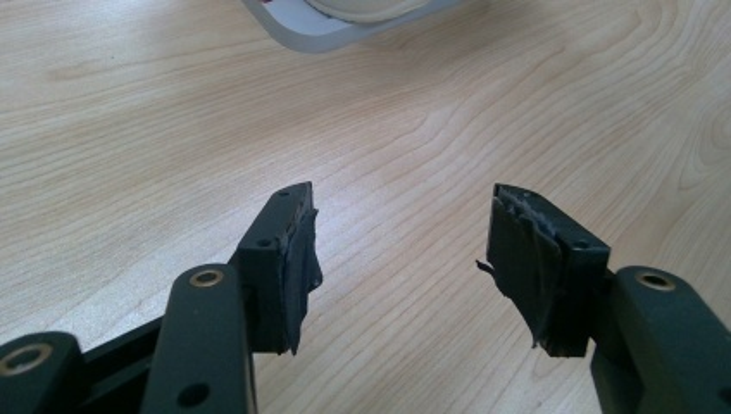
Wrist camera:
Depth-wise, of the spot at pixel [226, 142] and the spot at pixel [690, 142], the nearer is the spot at pixel [226, 142].
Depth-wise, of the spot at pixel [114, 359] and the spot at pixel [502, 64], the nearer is the spot at pixel [114, 359].
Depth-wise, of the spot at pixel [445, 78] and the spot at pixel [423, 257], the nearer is the spot at pixel [423, 257].
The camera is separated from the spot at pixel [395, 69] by 0.219 m.
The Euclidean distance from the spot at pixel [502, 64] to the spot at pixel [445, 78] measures 0.052 m.
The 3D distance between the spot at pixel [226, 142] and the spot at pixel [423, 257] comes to 0.103 m.
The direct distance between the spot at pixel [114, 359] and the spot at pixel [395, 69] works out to 0.198 m.
